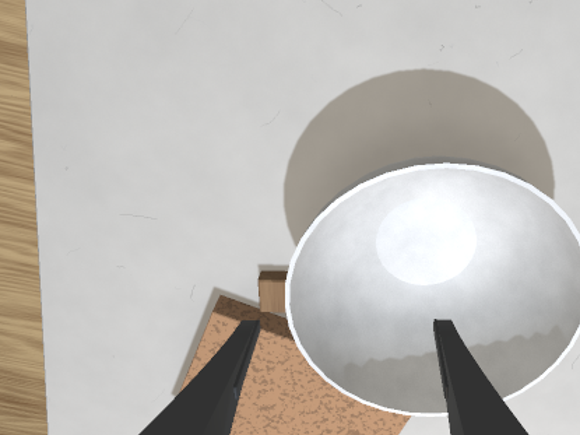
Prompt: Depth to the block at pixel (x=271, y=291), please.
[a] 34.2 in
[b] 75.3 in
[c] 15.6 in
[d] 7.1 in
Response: c

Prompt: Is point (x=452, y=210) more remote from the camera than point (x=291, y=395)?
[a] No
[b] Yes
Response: a

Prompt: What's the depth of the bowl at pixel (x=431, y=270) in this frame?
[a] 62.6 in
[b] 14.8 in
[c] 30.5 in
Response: b

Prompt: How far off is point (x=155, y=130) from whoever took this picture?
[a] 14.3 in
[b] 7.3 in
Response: a

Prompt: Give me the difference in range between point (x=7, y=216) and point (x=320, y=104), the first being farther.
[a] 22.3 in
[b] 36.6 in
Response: b

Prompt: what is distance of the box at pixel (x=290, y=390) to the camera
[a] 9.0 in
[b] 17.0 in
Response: b

